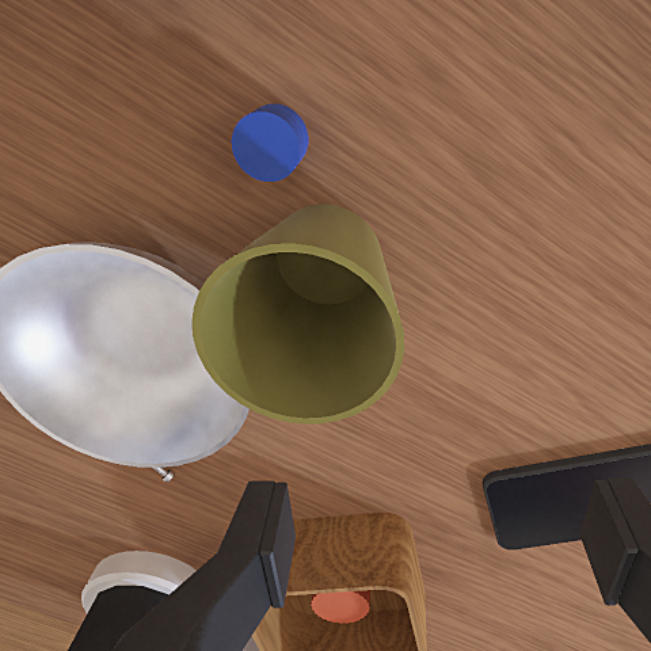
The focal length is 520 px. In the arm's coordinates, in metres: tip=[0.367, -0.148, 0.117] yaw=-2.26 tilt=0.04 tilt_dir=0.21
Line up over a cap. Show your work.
Cap: pixel (342, 605)
Spot straight below the gripper: (421, 236)
Offset right in the picture ≈ -0.048 m
Offset up in the picture ≈ -0.260 m
Picture right, in the arm's axes = (cos(yaw), sin(yaw)) = (cos(-2.26), sin(-2.26)) = (-0.636, -0.772)
Picture up, in the arm's axes = (-sin(yaw), cos(yaw)) = (0.772, -0.636)
Move = offset right × picture right + offset up × picture up = -0.048 × (-0.636, -0.772) + (-0.260) × (0.772, -0.636) = (-0.170, 0.202) m
New position = tip + move = (0.367, -0.148) + (-0.170, 0.202) = (0.197, 0.054) m
Length of the move = √((-0.170)² + 0.202²) = 0.264 m
Lined up to begin with (within 0.02 m)? 0.264 ≥ 0.02, so no
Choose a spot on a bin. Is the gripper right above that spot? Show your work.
Bin: pixel (350, 567)
Spot straight below the gripper: (421, 236)
Offset right in the picture ≈ -0.038 m
Offset up in the picture ≈ -0.197 m
Picture right, in the arm's axes = (cos(yaw), sin(yaw)) = (cos(-2.26), sin(-2.26)) = (-0.636, -0.772)
Picture up, in the arm's axes = (-sin(yaw), cos(yaw)) = (0.772, -0.636)
Move = offset right × picture right + offset up × picture up = -0.038 × (-0.636, -0.772) + (-0.197) × (0.772, -0.636) = (-0.128, 0.155) m
New position = tip + move = (0.367, -0.148) + (-0.128, 0.155) = (0.239, 0.007) m
Length of the move = √((-0.128)² + 0.155²) = 0.201 m
Lined up (within 0.02 m)? 0.201 ≥ 0.02, so no
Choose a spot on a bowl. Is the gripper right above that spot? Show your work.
Bowl: pixel (105, 354)
Spot straight below the gripper: (421, 236)
Offset right in the picture ≈ -0.170 m
Offset up in the picture ≈ -0.067 m
Picture right, in the arm's axes = (cos(yaw), sin(yaw)) = (cos(-2.26), sin(-2.26)) = (-0.636, -0.772)
Picture up, in the arm's axes = (-sin(yaw), cos(yaw)) = (0.772, -0.636)
Move = offset right × picture right + offset up × picture up = -0.170 × (-0.636, -0.772) + (-0.067) × (0.772, -0.636) = (0.056, 0.174) m
New position = tip + move = (0.367, -0.148) + (0.056, 0.174) = (0.423, 0.026) m
Length of the move = √(0.056² + 0.174²) = 0.183 m
Lined up (within 0.02 m)? 0.183 ≥ 0.02, so no
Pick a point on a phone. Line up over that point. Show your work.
Phone: pixel (564, 488)
Spot straight below the gripper: (421, 236)
Offset right in the picture ≈ 0.093 m
Offset up in the picture ≈ -0.160 m
Picture right, in the arm's axes = (cos(yaw), sin(yaw)) = (cos(-2.26), sin(-2.26)) = (-0.636, -0.772)
Picture up, in the arm's axes = (-sin(yaw), cos(yaw)) = (0.772, -0.636)
Move = offset right × picture right + offset up × picture up = 0.093 × (-0.636, -0.772) + (-0.160) × (0.772, -0.636) = (-0.183, 0.030) m
New position = tip + move = (0.367, -0.148) + (-0.183, 0.030) = (0.184, -0.118) m
Length of the move = √((-0.183)² + 0.030²) = 0.185 m
Lined up to begin with (within 0.02 m)? 0.185 ≥ 0.02, so no
